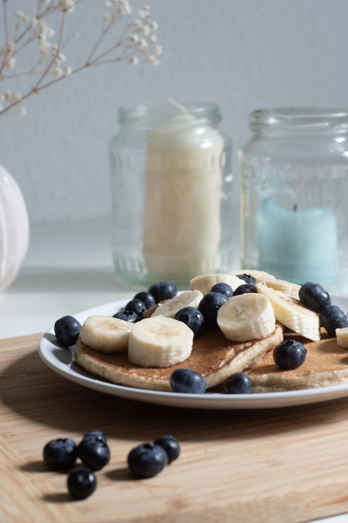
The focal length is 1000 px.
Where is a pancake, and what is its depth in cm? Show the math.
Position in the image: (199, 361)
Opposite edges: (76, 362), (281, 340)
Size in pixels = sqrt((281 - 76)^2 + (362 - 340)^2) = 206 px
Physical size: about 9.7 cm
Depth = focal length * physical size / size in pixels = 1000 * 9.7 / 206 = 47.1 cm
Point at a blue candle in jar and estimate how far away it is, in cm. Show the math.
Position in the image: (297, 243)
Opposite edges: (257, 217), (337, 269)
Size in pixels = sqrt((337 - 257)^2 + (269 - 217)^2) = 95 px
Physical size: about 6.5 cm
Depth = focal length * physical size / size in pixels = 1000 * 6.5 / 95 = 68.4 cm
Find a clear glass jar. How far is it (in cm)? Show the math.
Position in the image: (171, 193)
Opposite edges: (171, 105), (171, 279)
Size in pixels = 279 - 105 = 174 px
Physical size: about 12.2 cm
Depth = focal length * physical size / size in pixels = 1000 * 12.2 / 174 = 70.1 cm
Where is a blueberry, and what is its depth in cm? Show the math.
Position in the image: (147, 460)
Opposite edges: (128, 465), (167, 455)
Size in pixels = sqrt((167 - 128)^2 + (465 - 455)^2) = 40 px
Physical size: about 1.6 cm
Depth = focal length * physical size / size in pixels = 1000 * 1.6 / 40 = 40.0 cm
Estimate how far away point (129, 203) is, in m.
0.746
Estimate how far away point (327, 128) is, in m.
0.681
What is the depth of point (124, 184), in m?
0.743
